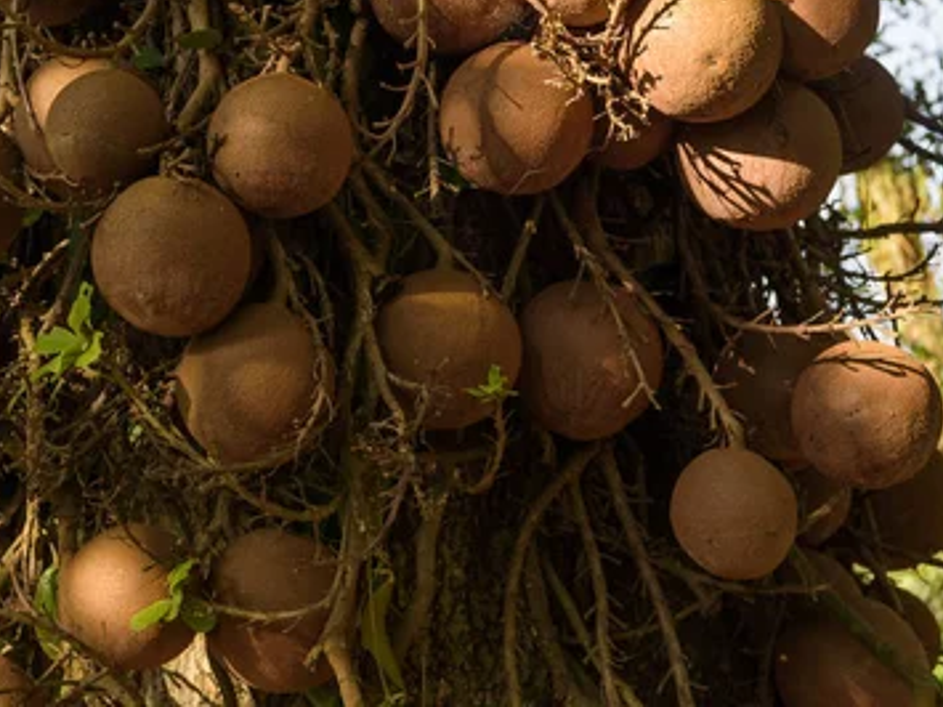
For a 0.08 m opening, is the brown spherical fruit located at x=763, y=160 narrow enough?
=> No
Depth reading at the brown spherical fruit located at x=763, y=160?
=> 2.49 m
